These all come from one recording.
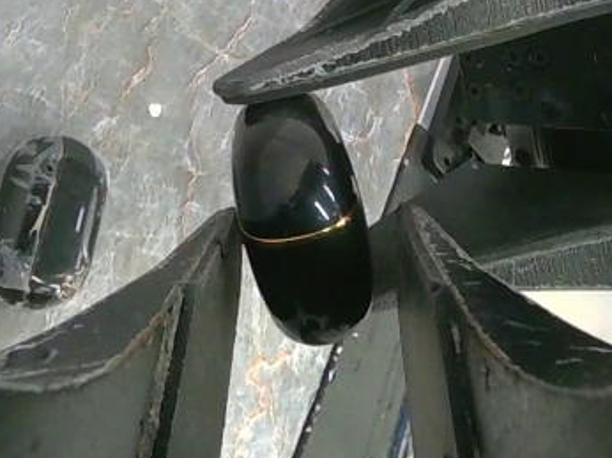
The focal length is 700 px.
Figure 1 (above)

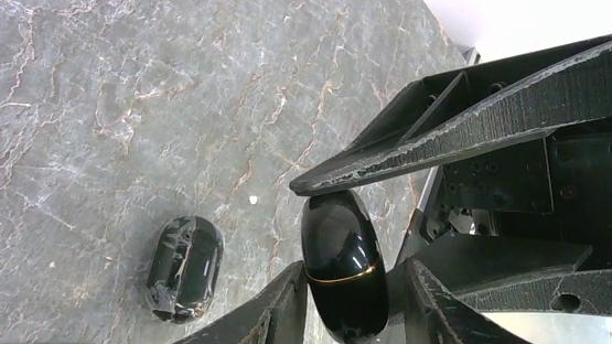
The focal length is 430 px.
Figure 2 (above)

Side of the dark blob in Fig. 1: left.
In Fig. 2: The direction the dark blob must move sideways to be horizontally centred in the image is right.
